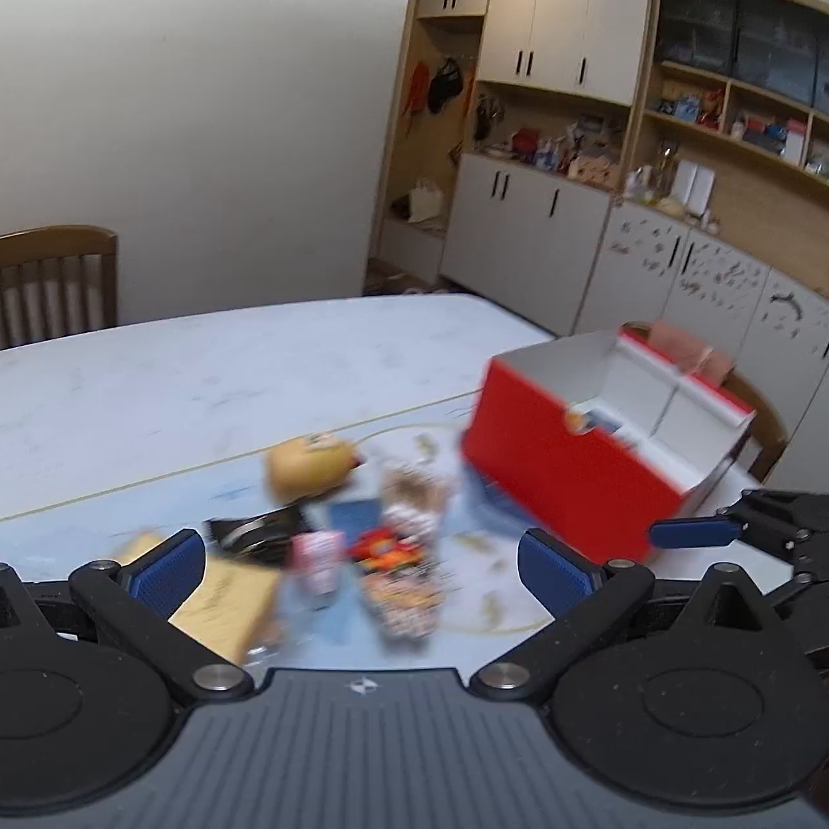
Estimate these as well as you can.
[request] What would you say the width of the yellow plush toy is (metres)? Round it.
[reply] 0.05 m.
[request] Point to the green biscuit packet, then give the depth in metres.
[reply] Green biscuit packet not found.
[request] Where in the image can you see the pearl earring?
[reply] Not in the image.
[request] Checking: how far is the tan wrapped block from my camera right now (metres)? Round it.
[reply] 0.25 m.
